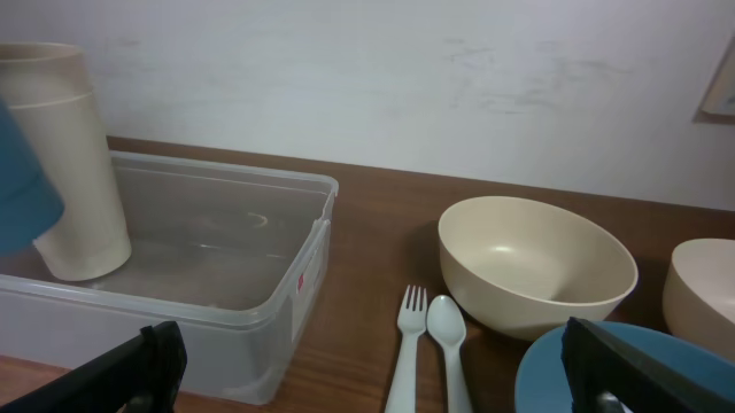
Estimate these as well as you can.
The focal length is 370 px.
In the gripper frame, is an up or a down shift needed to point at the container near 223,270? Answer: down
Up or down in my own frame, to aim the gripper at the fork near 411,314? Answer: down
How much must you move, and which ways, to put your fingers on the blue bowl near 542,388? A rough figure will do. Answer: right: 109 mm; down: 126 mm; forward: 89 mm
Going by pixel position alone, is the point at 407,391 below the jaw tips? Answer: yes
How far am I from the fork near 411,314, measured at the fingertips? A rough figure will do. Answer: approx. 246 mm
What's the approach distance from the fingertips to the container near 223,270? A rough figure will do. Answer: approx. 247 mm
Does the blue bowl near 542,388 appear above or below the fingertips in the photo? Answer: below
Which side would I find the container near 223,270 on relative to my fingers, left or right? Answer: left
